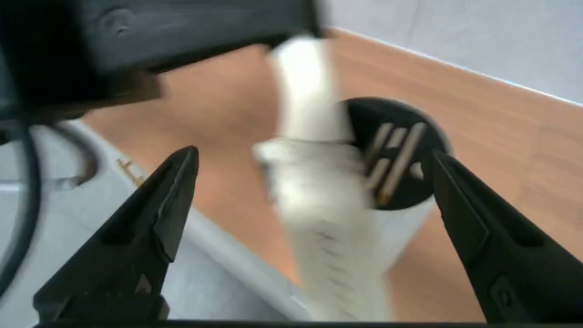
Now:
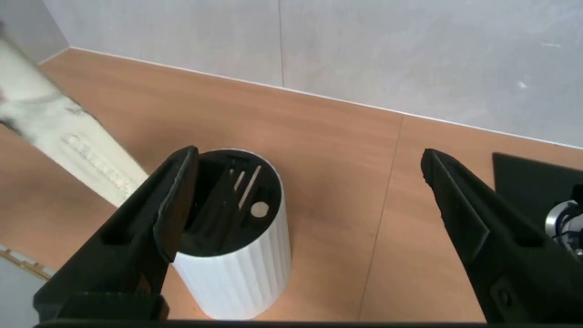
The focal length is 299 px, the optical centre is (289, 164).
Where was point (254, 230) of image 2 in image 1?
[414, 194]
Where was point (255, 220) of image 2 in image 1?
[414, 181]
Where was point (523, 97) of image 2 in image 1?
out of view
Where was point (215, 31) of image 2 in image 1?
out of view
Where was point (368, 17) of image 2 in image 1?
out of view
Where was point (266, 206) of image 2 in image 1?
[429, 169]
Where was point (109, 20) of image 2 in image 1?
out of view
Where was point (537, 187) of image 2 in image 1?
out of view
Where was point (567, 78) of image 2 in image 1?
out of view
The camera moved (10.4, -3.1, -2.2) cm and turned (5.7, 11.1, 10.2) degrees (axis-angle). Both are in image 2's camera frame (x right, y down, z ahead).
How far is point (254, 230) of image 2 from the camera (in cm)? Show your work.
In image 1: (414, 194)
Lens distortion: small
Without the rotation = (414, 194) rotated by (-5.7, -11.1, -10.2) degrees = (357, 205)
Disparity in x = 357 - 254 = 103 px
Pixels from centre = 357 - 289 = 68 px
Depth = (focal length * move right - pixels from centre * move ahead) / disparity = (299 * 10.4 - 68 * (-2.2)) / 103 = (3109.6 - (-149.6)) / 103 = 3259.2 / 103 = 31.6 cm
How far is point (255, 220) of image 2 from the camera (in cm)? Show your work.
In image 1: (414, 181)
Lens distortion: small
Without the rotation = (414, 181) rotated by (-5.7, -11.1, -10.2) degrees = (355, 193)
Disparity in x = 355 - 255 = 100 px
Pixels from centre = 355 - 289 = 66 px
Depth = (focal length * move right - pixels from centre * move ahead) / disparity = (299 * 10.4 - 66 * (-2.2)) / 100 = (3109.6 - (-145.2)) / 100 = 3254.8 / 100 = 32.5 cm
